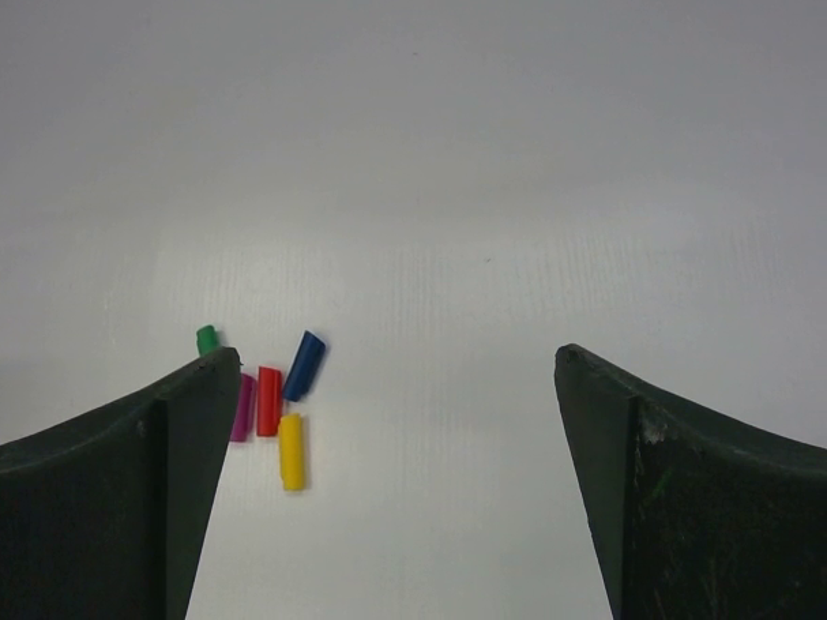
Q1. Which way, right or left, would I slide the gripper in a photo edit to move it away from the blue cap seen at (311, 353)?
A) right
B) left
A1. A

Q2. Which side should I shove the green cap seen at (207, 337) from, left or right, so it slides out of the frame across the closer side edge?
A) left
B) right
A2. B

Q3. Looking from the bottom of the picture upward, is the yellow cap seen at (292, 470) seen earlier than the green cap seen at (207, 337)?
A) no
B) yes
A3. B

